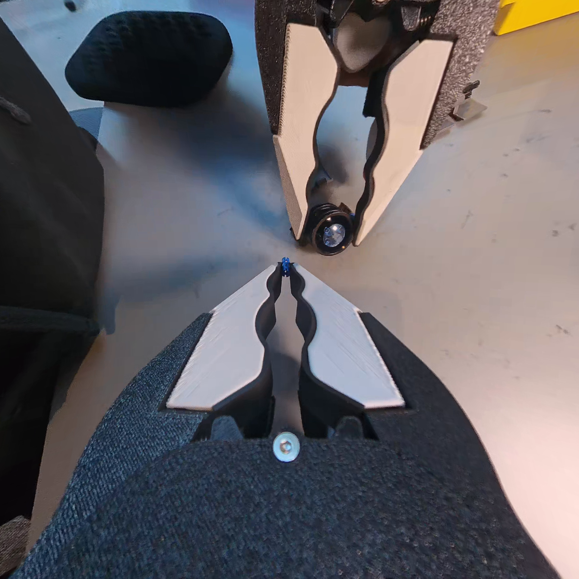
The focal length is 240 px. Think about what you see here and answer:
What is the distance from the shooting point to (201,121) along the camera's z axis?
24.2 centimetres

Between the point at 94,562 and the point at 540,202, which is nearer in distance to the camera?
the point at 94,562

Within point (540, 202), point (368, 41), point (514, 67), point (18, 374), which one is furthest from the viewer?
point (514, 67)

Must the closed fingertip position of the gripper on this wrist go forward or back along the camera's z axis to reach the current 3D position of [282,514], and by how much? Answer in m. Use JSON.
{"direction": "back", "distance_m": 0.110}

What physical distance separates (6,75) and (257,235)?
0.188 m

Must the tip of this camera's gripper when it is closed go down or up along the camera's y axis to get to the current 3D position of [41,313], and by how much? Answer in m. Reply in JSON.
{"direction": "down", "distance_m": 0.029}

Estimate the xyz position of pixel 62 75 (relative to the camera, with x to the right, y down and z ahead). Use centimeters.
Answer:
(-98.8, -93.2, 105.9)

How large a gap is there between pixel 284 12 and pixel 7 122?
0.180 metres

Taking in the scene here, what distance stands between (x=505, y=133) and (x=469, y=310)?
156 millimetres

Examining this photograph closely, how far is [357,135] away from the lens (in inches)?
8.40

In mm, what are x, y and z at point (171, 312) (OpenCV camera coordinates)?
(-87, 17, 180)

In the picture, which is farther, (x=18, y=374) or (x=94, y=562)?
(x=18, y=374)

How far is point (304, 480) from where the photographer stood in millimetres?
47

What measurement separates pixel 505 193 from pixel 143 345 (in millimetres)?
287

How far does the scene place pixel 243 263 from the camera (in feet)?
0.611

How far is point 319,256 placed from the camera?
18.1cm

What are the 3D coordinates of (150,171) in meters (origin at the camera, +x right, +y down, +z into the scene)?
(-0.131, -0.111, 0.228)

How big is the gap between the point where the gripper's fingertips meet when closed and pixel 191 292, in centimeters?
8.2

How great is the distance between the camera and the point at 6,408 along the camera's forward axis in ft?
0.480

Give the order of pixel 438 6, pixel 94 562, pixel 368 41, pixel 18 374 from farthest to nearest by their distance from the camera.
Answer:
pixel 18 374, pixel 368 41, pixel 438 6, pixel 94 562

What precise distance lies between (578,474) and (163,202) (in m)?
0.323

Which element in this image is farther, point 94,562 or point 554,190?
point 554,190

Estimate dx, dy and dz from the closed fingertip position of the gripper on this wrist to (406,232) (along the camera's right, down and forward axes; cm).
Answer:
(8.6, -2.7, 2.6)

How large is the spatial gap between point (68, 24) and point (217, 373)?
8.126 ft

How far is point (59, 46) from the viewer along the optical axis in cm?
133.8

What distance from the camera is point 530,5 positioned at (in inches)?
8.30

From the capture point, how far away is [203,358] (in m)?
0.076
